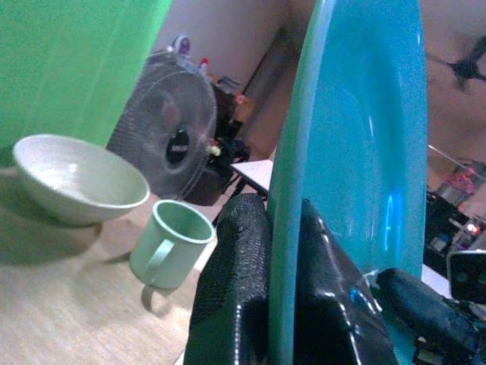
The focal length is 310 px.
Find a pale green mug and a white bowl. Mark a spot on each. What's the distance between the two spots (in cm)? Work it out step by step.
Pale green mug: pixel (168, 242), depth ≈ 34.5 cm
White bowl: pixel (77, 176), depth ≈ 43.2 cm
Difference across the image ≈ 16.9 cm
Depth difference = 43.2 − 34.5 = 8.7 cm
Total distance = √(difference across the image² + depth difference²) = √(16.9² + 8.7²) = 19.0 cm
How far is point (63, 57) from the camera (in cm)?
37.8
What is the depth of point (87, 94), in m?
0.445
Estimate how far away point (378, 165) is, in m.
0.192
